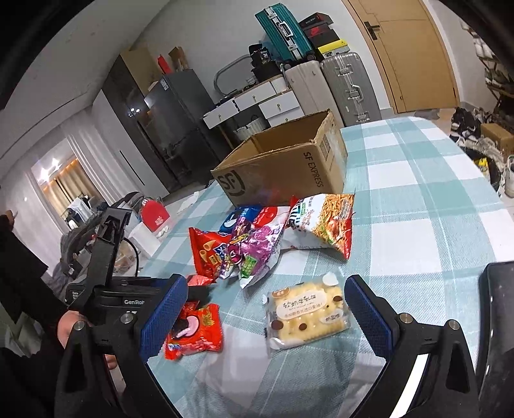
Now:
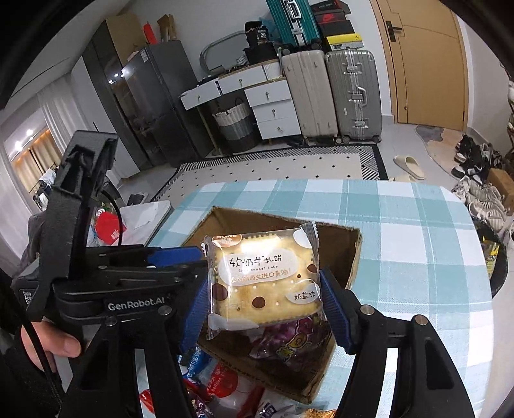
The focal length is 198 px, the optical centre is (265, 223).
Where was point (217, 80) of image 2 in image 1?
[233, 100]
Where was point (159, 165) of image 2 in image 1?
[188, 184]
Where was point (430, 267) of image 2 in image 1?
[402, 145]
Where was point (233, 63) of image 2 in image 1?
[244, 84]
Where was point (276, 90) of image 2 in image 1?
[285, 100]
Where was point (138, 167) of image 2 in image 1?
[168, 189]
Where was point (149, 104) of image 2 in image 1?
[174, 128]
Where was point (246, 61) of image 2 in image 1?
[255, 80]
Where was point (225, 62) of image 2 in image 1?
[237, 84]
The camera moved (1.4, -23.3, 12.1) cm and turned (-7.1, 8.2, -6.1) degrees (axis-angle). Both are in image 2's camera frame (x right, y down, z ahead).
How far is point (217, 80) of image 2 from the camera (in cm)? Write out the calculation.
Same point in image 1: (233, 100)
Lens distortion: too large to triangulate
Depth by eye ≈ 127.5 cm
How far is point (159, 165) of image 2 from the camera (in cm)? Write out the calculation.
Same point in image 1: (188, 184)
Lens distortion: too large to triangulate
Depth by eye ≈ 237.2 cm
